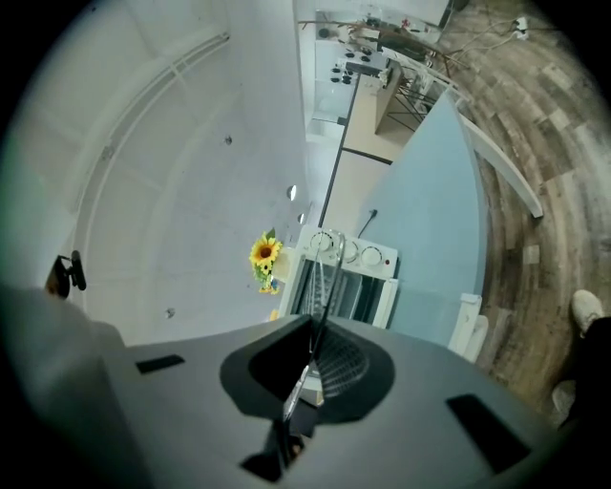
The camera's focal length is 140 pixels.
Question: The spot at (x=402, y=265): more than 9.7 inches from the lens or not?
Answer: Yes.

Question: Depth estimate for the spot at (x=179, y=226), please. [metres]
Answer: Approx. 2.150 metres.

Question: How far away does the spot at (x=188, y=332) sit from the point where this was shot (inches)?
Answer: Approx. 85.5 inches.

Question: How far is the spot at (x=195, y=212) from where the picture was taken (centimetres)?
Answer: Approx. 242.2 centimetres.

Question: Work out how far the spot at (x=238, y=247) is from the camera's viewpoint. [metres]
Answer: Approx. 4.099 metres.

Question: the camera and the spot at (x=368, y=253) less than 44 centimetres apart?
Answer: Yes.

